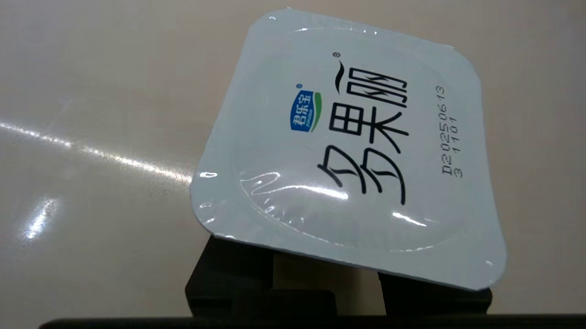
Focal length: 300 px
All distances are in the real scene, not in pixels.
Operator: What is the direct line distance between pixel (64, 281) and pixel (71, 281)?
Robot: 5 mm
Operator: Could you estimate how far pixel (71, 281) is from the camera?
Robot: 178 mm
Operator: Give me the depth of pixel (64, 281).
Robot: 179 mm
